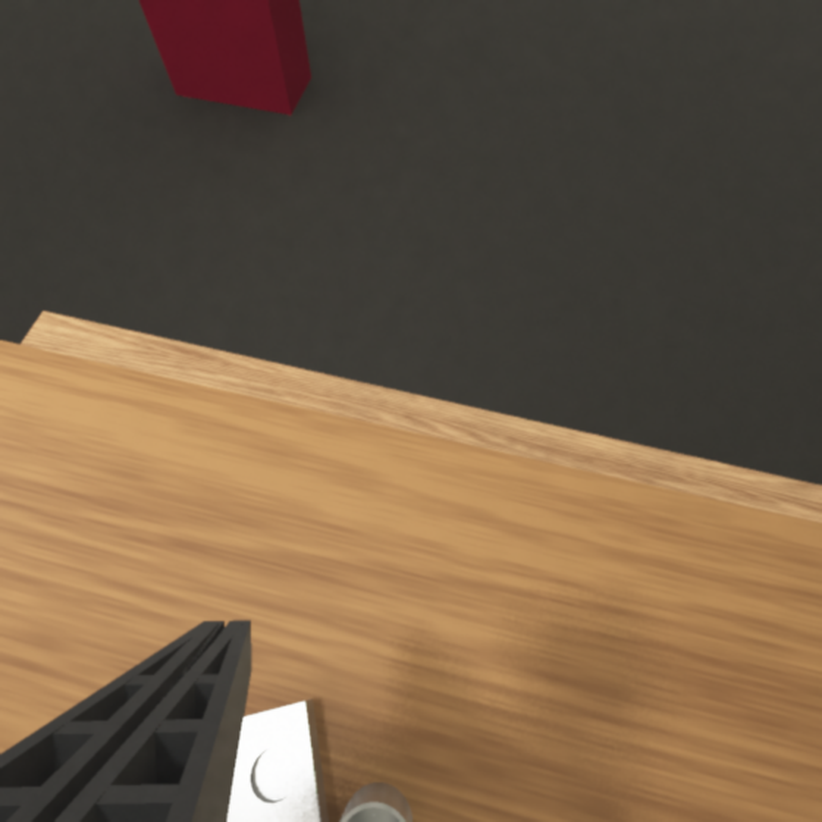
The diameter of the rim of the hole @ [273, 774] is 2.0 centimetres.
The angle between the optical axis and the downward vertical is 26°.
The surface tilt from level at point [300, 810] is 0°.
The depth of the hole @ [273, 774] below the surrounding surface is 0.7 centimetres.
